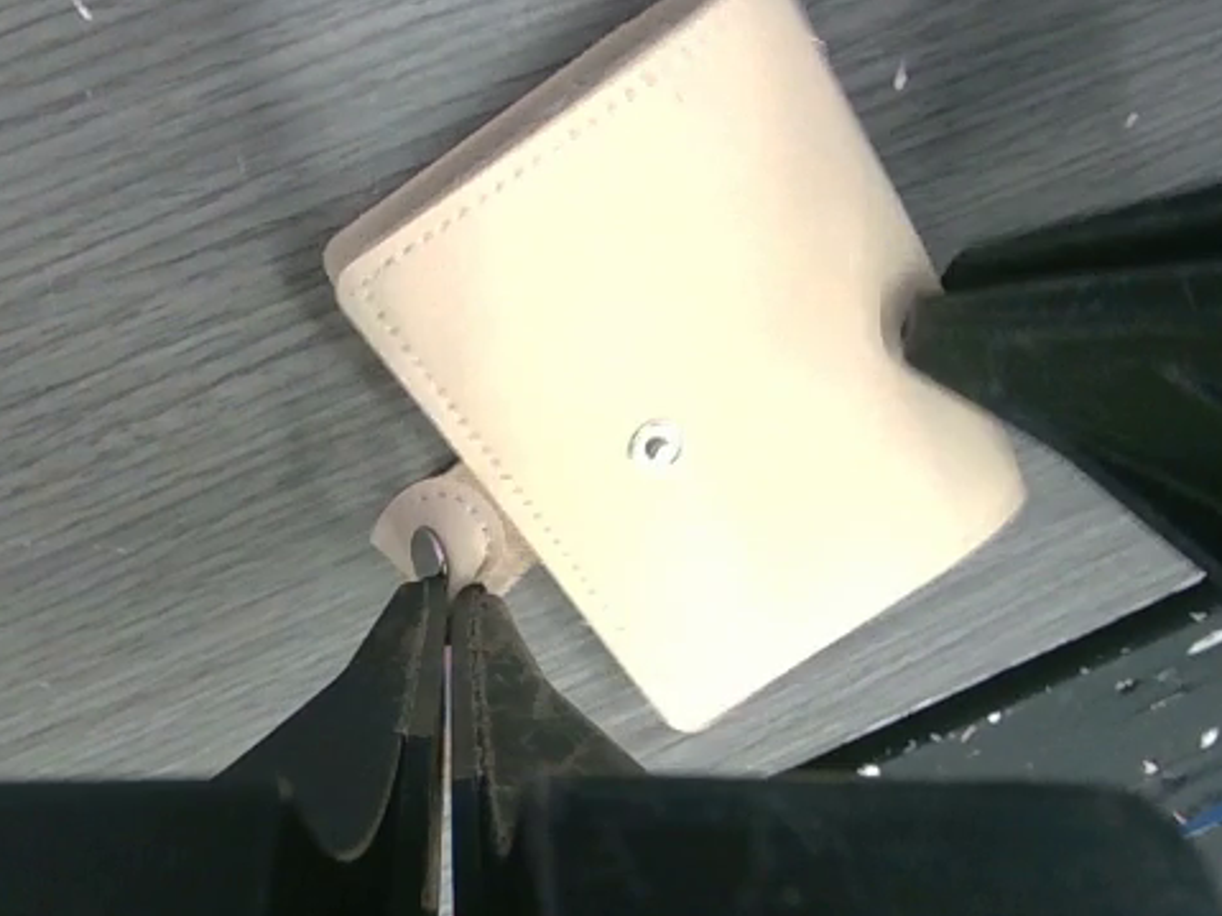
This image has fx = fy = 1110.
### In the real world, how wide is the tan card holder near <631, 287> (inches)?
That'd be about 3.0 in.

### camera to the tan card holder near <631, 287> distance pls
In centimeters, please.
Roughly 16.0 cm.

